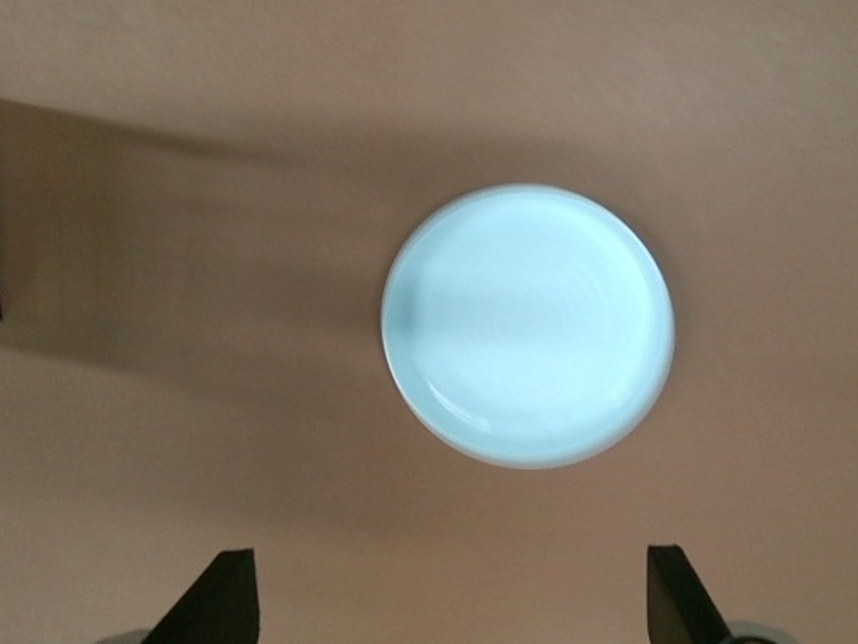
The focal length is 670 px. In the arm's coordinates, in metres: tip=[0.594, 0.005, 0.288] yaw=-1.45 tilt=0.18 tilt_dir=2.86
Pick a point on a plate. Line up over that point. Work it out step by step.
Plate: pixel (528, 326)
Spot straight below the gripper: (505, 290)
Offset right in the image ≈ 0.015 m
Offset up in the image ≈ -0.024 m
Image right, in the arm's axes = (cos(yaw), sin(yaw)) = (cos(-1.45), sin(-1.45)) = (0.121, -0.993)
Image up, in the arm's axes = (-sin(yaw), cos(yaw)) = (0.993, 0.121)
Move = offset right × image right + offset up × image up = 0.015 × (0.121, -0.993) + (-0.024) × (0.993, 0.121) = (-0.022, -0.018) m
New position = tip + move = (0.594, 0.005) + (-0.022, -0.018) = (0.572, -0.013) m
Length of the move = √((-0.022)² + (-0.018)²) = 0.028 m
Already lined up (within 0.02 m)? 0.028 ≥ 0.02, so no
